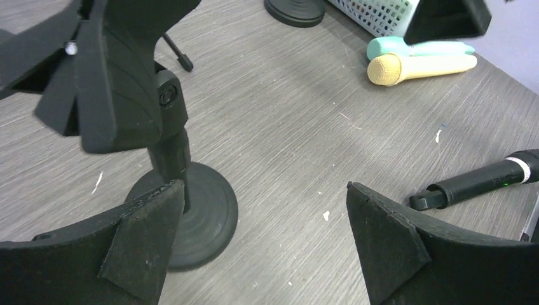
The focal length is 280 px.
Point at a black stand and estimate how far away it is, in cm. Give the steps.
Position in the image: (300, 13)
Edges: (270, 13), (324, 13)
Size in the image = 324 − 270 = 54 px
True size ≈ 9.6 cm
Distance = focal length × true size / size in the image = 280 × 9.6 / 54 = 49.8 cm
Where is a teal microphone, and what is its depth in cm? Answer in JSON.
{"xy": [386, 44], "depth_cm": 42.7}
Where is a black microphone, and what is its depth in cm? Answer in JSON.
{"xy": [515, 171], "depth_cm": 34.9}
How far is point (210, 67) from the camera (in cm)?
38.2
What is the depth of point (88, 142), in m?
0.081
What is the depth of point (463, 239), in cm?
7.0
